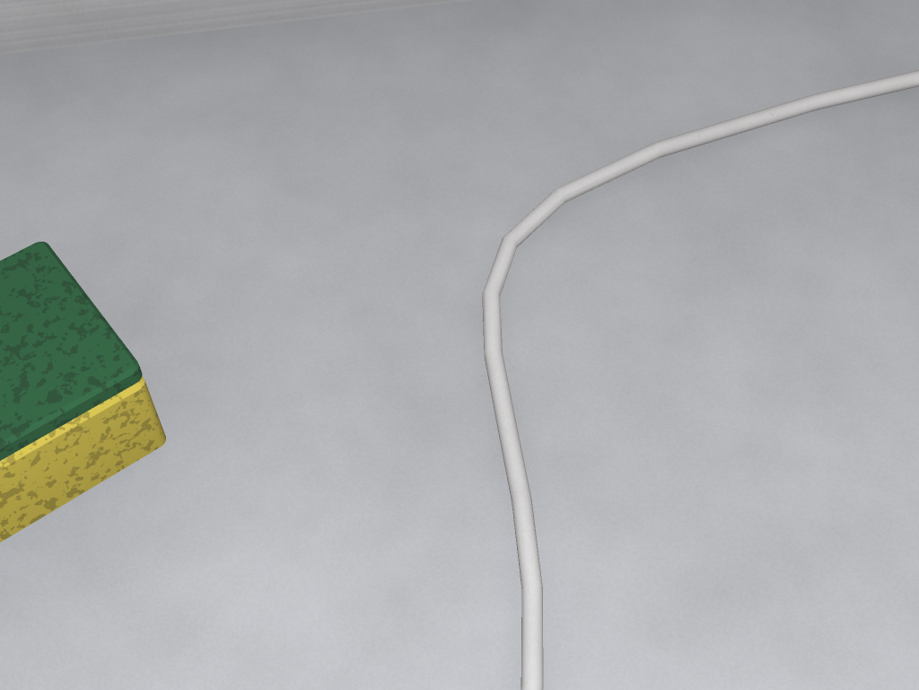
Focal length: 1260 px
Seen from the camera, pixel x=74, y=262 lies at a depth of 38.7 centimeters.
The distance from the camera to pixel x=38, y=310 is 32.8 centimeters.
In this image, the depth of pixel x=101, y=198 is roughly 40.3 centimeters.
